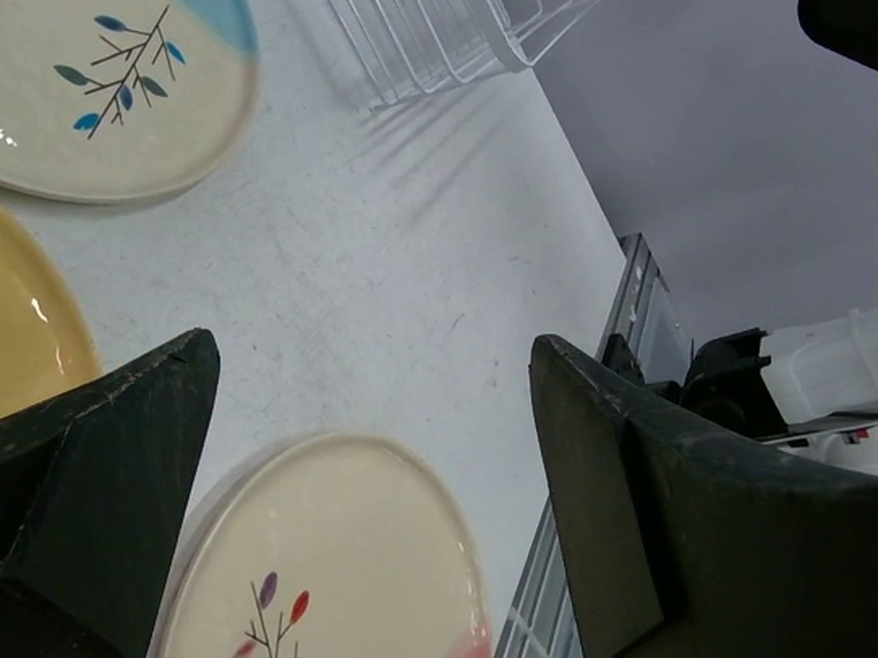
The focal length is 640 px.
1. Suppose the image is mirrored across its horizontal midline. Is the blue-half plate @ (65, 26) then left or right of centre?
left
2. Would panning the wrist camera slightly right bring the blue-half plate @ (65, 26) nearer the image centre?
no
